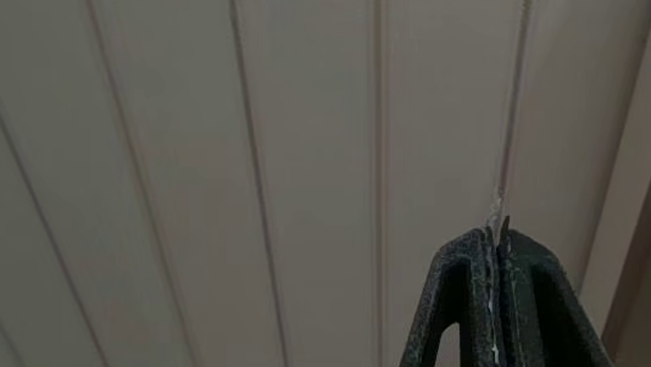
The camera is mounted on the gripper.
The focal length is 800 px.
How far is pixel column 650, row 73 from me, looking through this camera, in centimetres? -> Close to 57.9 centimetres.
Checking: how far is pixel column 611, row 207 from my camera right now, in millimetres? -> About 687 millimetres.
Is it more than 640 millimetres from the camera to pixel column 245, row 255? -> Yes
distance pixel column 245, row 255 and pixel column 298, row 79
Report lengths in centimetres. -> Close to 24.6 centimetres.
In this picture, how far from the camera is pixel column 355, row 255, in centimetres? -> 85.5 centimetres from the camera.
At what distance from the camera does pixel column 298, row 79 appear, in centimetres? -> Around 72.5 centimetres.
